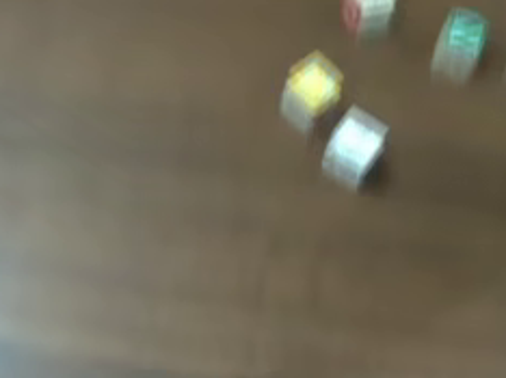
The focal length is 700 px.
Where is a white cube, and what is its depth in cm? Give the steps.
Location: (353, 150)
Opposite edges: (331, 134), (378, 162)
Span in the image = √((378 - 331)² + (162 - 134)²) = 55 px
Real span ≈ 3.6 cm
Distance from the camera = focal length · real span / span in the image = 700 · 3.6 / 55 = 45.8 cm
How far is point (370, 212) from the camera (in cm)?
48.5
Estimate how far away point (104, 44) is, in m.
0.52
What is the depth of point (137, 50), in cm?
52.3
